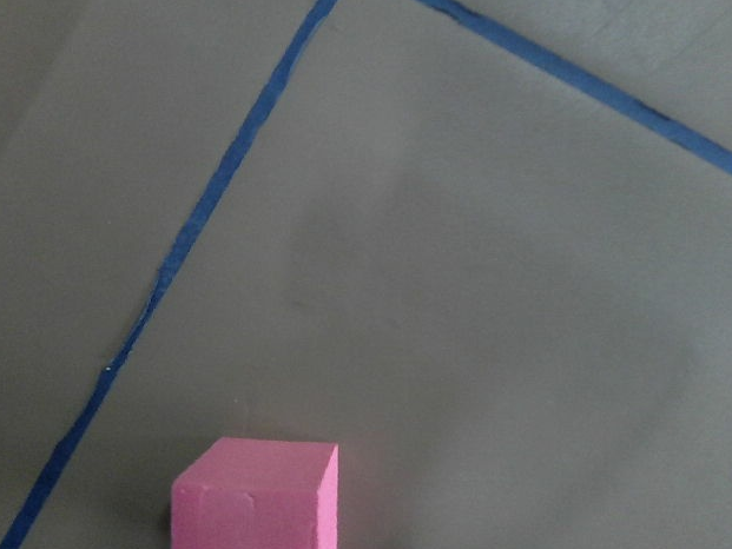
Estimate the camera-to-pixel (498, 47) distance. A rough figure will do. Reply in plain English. From the viewpoint of this photo, pixel (498, 47) is 11 inches away.
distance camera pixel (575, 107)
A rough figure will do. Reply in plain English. The range from the camera to pixel (575, 107) is 11 inches.
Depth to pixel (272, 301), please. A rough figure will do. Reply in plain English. Looking through the camera, pixel (272, 301) is about 11 inches away.
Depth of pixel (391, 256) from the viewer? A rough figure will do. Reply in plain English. Pixel (391, 256) is at a depth of 11 inches.
